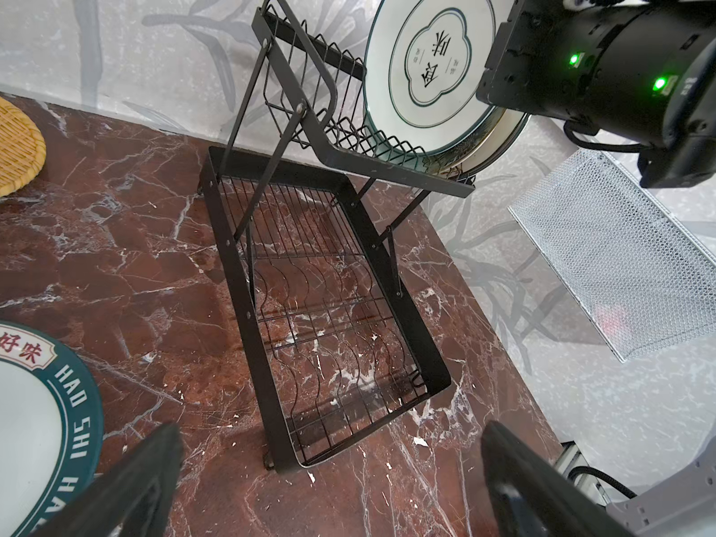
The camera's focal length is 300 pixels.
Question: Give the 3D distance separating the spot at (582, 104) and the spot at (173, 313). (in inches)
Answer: 16.0

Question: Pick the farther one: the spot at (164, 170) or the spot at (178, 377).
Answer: spot at (164, 170)

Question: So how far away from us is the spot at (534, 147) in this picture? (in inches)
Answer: 30.4

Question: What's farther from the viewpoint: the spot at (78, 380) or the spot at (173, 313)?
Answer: spot at (173, 313)

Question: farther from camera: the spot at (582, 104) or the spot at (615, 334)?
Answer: spot at (615, 334)

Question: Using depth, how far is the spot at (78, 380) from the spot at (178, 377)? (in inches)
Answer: 3.4

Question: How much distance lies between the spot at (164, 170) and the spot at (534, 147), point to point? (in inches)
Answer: 31.8

